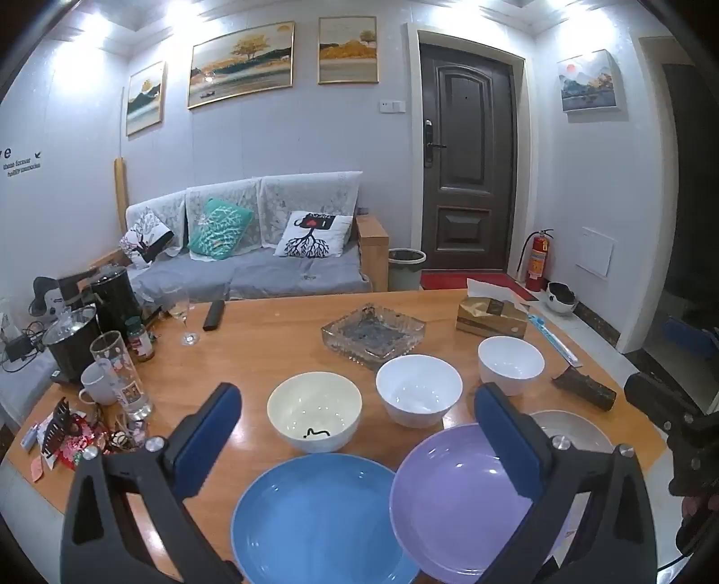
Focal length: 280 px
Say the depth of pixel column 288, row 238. 157.0 centimeters
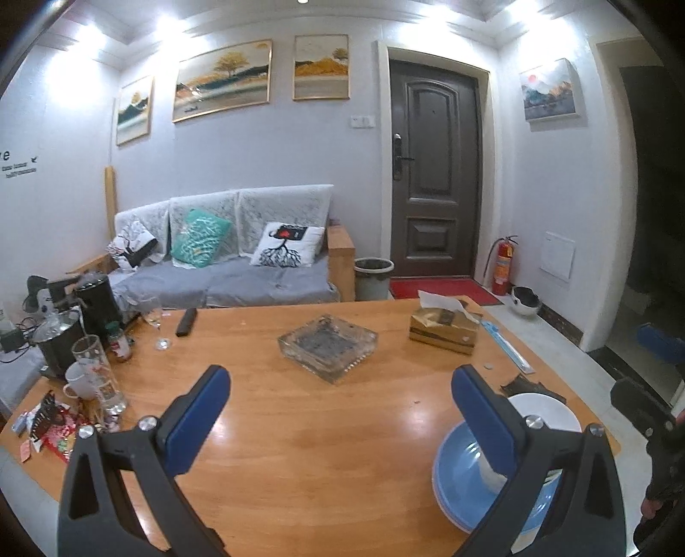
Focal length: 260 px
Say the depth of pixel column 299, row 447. 33.9 centimeters
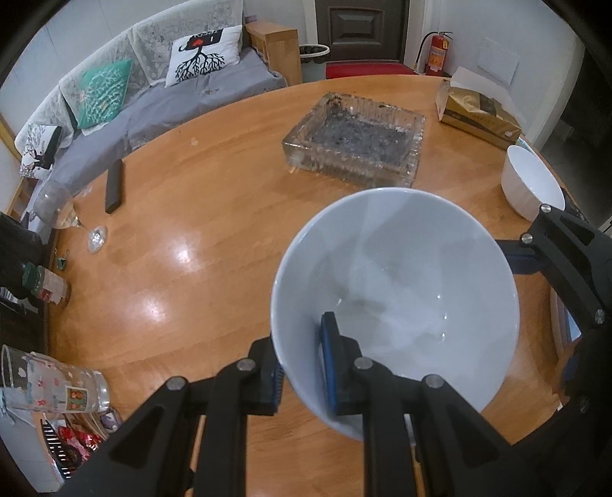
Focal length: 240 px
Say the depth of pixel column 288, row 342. 9.3 centimeters
